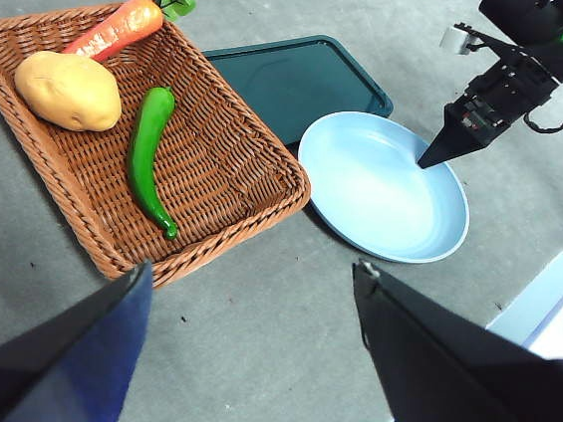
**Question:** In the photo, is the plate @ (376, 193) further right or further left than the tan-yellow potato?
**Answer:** Right

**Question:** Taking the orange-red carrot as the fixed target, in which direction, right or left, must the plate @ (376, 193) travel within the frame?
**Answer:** Left

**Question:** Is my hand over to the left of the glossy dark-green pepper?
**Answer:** No

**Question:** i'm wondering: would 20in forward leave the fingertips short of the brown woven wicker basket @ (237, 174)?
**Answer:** No

